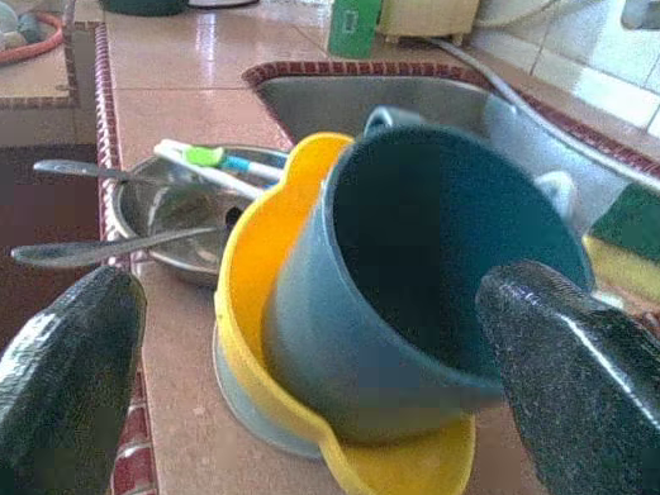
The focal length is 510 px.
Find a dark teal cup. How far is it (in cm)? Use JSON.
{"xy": [374, 341], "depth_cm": 12.3}
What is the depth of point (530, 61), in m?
0.670
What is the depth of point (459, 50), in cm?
70.8
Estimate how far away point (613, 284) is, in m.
0.301
